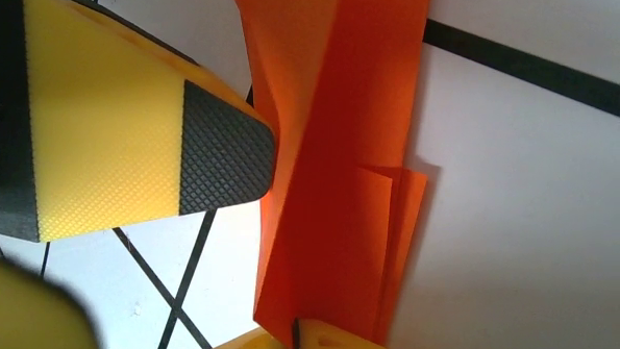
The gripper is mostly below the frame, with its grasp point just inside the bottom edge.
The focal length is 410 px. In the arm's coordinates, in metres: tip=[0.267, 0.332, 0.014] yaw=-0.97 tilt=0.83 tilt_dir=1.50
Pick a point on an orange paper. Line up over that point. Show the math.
Orange paper: pixel (333, 10)
Going straight down, the gripper lands at: (308, 339)
Error right in the image: about 0.018 m
Error up in the image: about 0.067 m
Image right, in the arm's axes = (cos(yaw), sin(yaw)) = (cos(-0.97), sin(-0.97)) = (0.565, -0.825)
Image up, in the arm's axes = (-sin(yaw), cos(yaw)) = (0.825, 0.565)
Move = error right * image right + error up * image up = 0.018 * (0.565, -0.825) + 0.067 * (0.825, 0.565) = (0.065, 0.023) m
Goal = tip + move = (0.267, 0.332) + (0.065, 0.023) = (0.332, 0.355) m
Length of the move = sqrt(0.065^2 + 0.023^2) = 0.069 m
Lined up to begin with (within 0.02 m)? 0.069 >= 0.02, so no
